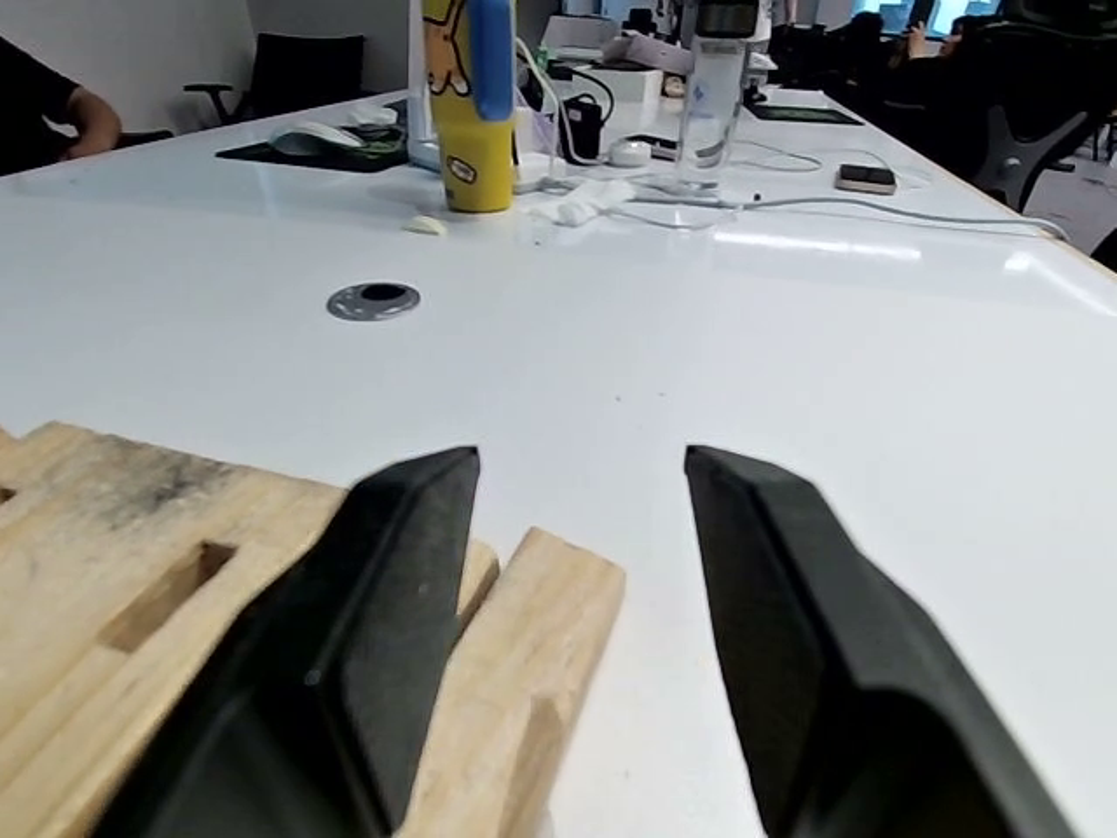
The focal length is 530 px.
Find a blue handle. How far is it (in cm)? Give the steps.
Location: (491, 70)
Edges: (472, 61), (514, 58)
Size in the image = √((514 − 472)² + (61 − 58)²) = 42 px
Real size ≈ 3.6 cm
Distance = focal length × real size ÷ size in the image = 530 × 3.6 ÷ 42 = 45.4 cm
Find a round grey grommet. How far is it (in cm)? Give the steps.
Location: (374, 301)
Edges: (328, 302), (419, 302)
Size in the image = 419 − 328 = 91 px
Real size ≈ 5.9 cm
Distance = focal length × real size ÷ size in the image = 530 × 5.9 ÷ 91 = 34.4 cm
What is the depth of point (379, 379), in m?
0.28
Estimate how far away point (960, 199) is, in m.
0.65
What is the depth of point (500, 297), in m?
0.37
